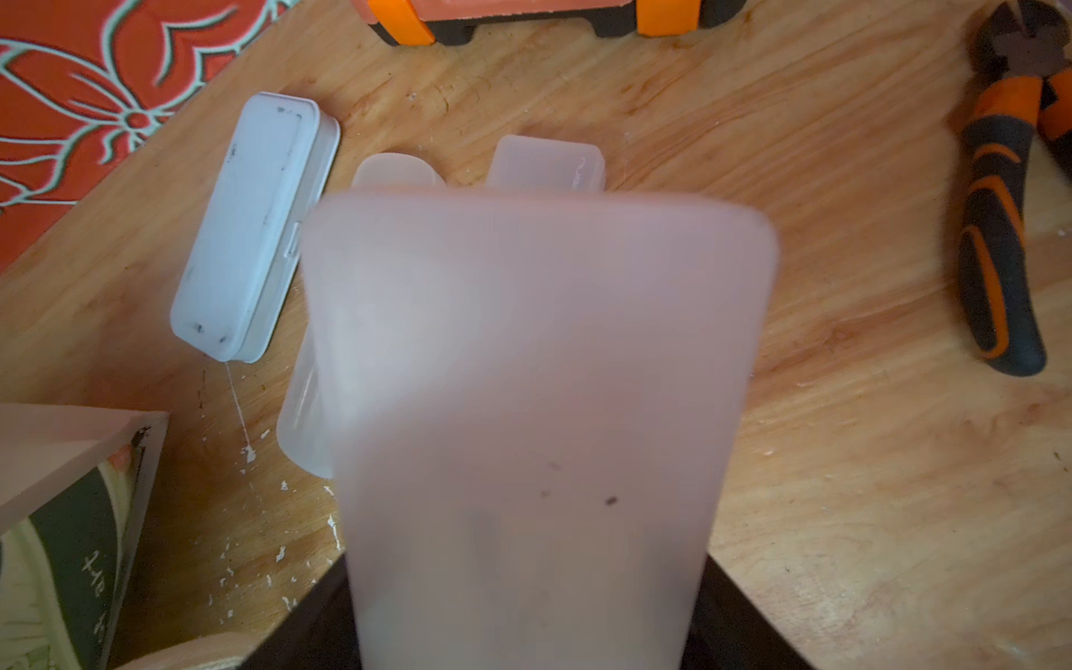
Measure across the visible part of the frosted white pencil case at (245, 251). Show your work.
True size ≈ 20.2 cm
Endpoints: (209, 355), (300, 98)
Apparent size = √((300 - 209)² + (355 - 98)²) = 273 px
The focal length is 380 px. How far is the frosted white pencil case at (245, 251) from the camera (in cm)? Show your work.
Distance = focal length × true size / apparent size = 380 × 20.2 / 273 = 28.1 cm
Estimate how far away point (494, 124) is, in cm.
27.0
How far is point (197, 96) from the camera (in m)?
0.402
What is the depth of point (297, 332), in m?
0.305
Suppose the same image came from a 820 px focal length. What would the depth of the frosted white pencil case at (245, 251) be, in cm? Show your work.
Distance = focal length × true size / apparent size = 820 × 20.2 / 273 = 60.7 cm
